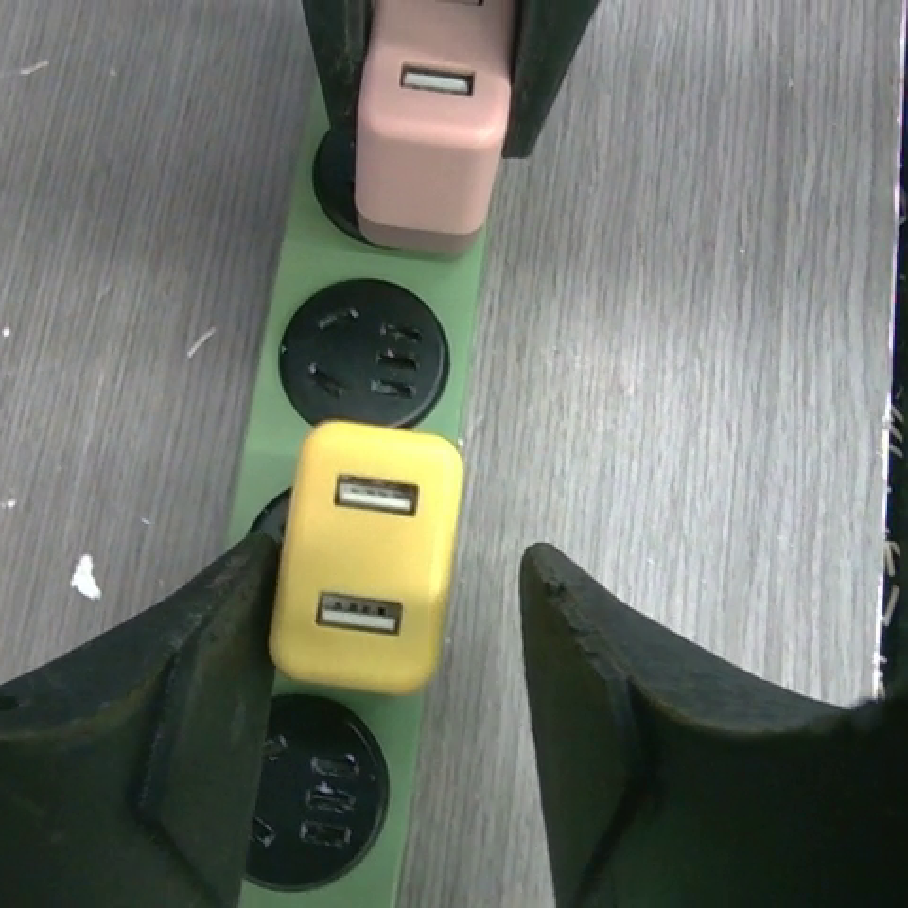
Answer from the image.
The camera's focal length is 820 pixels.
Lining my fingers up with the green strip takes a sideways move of 16 millimetres left.
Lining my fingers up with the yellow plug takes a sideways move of 3 millimetres left.
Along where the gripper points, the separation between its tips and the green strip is 68 millimetres.
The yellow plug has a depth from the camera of 127 millimetres.
